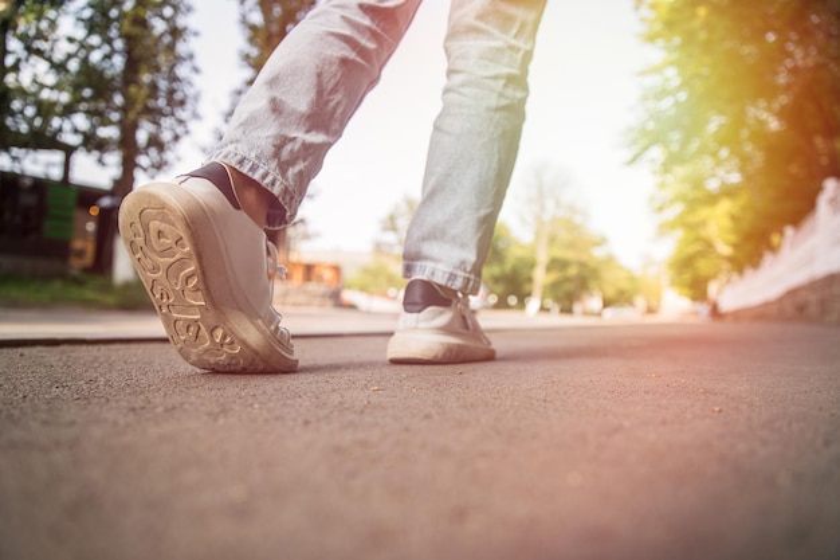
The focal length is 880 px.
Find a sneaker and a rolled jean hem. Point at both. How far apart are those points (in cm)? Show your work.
Sneaker: pixel (208, 274), depth ≈ 94.1 cm
Rolled jean hem: pixel (262, 180), depth ≈ 100.0 cm
Gap in the image plane ≈ 11.7 cm
Depth gap = 100.0 − 94.1 = 5.9 cm
Straight-line distance = √(gap in the image plane² + depth gap²) = √(11.7² + 5.9²) = 13.1 cm
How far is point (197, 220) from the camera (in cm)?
92.2
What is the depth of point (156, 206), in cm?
91.5
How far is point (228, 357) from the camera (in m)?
1.00
